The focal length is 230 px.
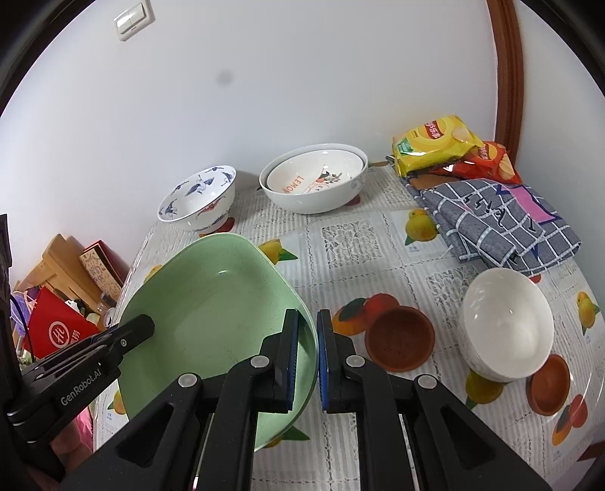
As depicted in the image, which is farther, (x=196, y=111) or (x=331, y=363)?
(x=196, y=111)

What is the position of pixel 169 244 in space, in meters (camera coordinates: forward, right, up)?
(0.445, -0.299, 0.028)

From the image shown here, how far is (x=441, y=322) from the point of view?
0.230 m

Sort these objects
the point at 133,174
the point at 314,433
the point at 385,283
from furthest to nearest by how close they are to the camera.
the point at 133,174
the point at 385,283
the point at 314,433

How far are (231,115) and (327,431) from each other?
54.1cm

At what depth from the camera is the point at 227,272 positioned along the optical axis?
0.552 ft

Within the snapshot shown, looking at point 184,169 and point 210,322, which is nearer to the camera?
point 210,322

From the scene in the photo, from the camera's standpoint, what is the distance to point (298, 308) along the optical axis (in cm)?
12.4

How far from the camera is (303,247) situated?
34.9 cm

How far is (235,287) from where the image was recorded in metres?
0.162

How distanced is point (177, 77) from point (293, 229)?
0.406m

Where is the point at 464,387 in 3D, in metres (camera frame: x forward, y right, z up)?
(0.174, 0.164, -0.135)

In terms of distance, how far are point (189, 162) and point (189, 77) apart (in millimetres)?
202

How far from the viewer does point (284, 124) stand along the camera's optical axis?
42.5 cm

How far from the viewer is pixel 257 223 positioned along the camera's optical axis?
1.368ft

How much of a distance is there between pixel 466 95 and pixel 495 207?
33.0 cm

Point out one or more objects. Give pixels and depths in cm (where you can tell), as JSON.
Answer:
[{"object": "white bowl", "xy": [507, 325]}, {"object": "wall", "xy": [303, 76], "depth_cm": 35.2}]

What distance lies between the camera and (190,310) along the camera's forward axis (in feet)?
0.532
